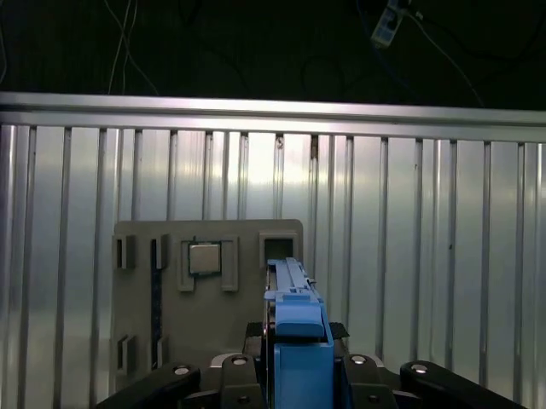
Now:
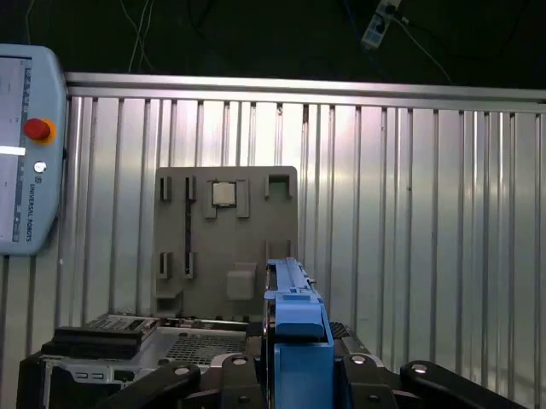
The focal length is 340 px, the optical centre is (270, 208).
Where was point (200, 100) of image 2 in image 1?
[173, 130]
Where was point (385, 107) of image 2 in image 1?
[419, 138]
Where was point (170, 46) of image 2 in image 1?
[158, 45]
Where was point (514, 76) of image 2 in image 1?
[541, 77]
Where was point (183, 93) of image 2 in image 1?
[151, 120]
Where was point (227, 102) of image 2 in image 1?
[209, 132]
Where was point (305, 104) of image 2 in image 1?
[314, 134]
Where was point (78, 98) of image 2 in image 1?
[11, 127]
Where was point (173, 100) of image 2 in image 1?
[137, 129]
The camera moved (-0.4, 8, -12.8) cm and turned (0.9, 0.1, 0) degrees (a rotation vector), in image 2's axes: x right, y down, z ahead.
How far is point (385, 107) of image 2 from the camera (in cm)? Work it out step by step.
Same point in image 1: (419, 138)
Lens distortion: small
With the camera's turn undone = (419, 138) rotated by (-0.9, -0.1, 0) degrees = (418, 144)
Shift in y = 144 - 107 = 37 px
Pixels from centre = 144 - 208 = -64 px
Depth = (focal length * move down - pixels from centre * move ahead) / shift = (340 * 8 - (-64) * (-12.8)) / 37 = (2720 - 819.2) / 37 = 1900.8 / 37 = 51.4 cm
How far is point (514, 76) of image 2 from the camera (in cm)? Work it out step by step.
Same point in image 1: (541, 77)
Lens distortion: small
With the camera's turn undone = (541, 77) rotated by (-0.9, -0.1, 0) degrees = (538, 83)
Shift in x = 538 - 514 = 24 px
Pixels from centre = 538 - 270 = 268 px
Depth = (focal length * move right - pixels from centre * move ahead) / shift = (340 * (-0.4) - 268 * (-12.8)) / 24 = (-136 - (-3430.4)) / 24 = 3294.4 / 24 = 137.3 cm
